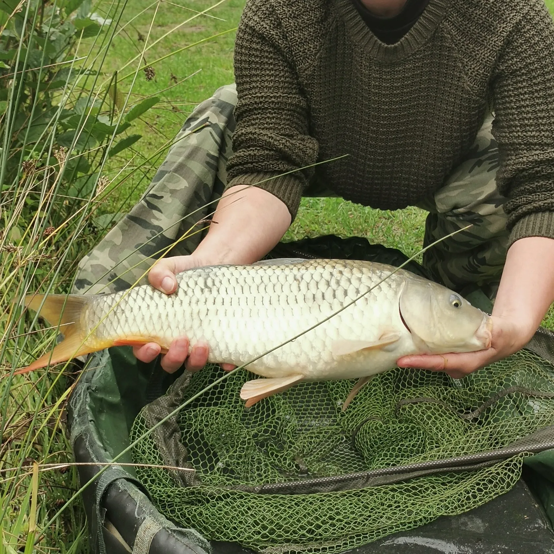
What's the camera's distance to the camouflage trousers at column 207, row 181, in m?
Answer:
approx. 1.452 m
